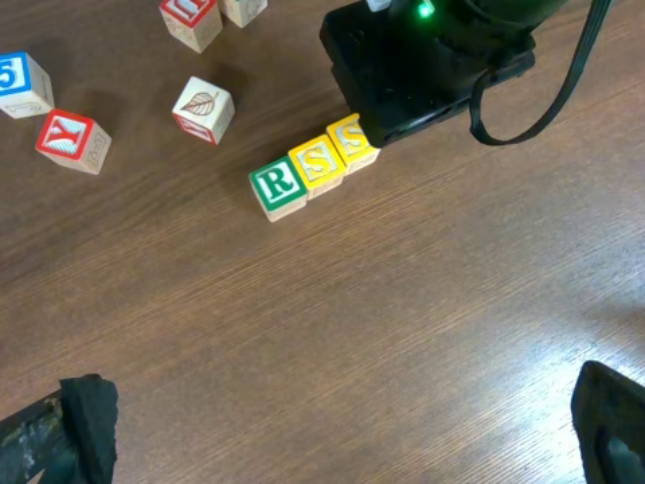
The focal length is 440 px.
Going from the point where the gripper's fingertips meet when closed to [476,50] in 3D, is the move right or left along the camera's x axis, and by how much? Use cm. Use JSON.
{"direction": "right", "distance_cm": 6.5}

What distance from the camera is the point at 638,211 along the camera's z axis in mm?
340

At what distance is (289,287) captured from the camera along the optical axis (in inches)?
12.29

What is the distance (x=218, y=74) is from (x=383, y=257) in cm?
18.8

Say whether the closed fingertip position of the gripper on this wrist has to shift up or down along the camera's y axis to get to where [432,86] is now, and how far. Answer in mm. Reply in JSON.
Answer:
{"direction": "up", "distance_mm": 111}

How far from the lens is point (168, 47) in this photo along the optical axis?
0.34 meters

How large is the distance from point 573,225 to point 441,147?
0.12m

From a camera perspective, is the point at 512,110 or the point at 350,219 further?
the point at 512,110

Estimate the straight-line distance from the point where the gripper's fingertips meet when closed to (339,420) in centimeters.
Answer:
22.2

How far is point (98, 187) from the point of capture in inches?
12.42

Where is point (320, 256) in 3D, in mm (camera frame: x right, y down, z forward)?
(-1, 10, 317)

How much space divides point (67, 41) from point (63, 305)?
0.657 ft

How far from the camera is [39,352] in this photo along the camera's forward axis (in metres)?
0.29

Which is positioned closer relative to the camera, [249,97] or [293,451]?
[293,451]

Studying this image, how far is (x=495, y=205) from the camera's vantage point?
333mm

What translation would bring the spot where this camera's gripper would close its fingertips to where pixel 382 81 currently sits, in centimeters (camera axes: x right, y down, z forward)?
(2.8, -11.2, 11.6)

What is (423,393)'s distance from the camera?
0.31 m

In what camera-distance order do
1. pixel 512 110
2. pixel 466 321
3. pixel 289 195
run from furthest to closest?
pixel 512 110, pixel 466 321, pixel 289 195

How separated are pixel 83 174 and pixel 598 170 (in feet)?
1.29

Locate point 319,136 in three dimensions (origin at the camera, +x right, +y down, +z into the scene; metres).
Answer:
(-0.002, -0.080, 0.333)

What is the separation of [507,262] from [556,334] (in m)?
0.06

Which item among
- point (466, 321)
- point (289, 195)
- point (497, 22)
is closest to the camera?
point (497, 22)

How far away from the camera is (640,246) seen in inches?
13.18

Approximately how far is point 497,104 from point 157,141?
0.875ft

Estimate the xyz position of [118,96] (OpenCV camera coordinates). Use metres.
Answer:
(-0.152, -0.109, 0.328)

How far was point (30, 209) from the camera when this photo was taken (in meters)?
0.31
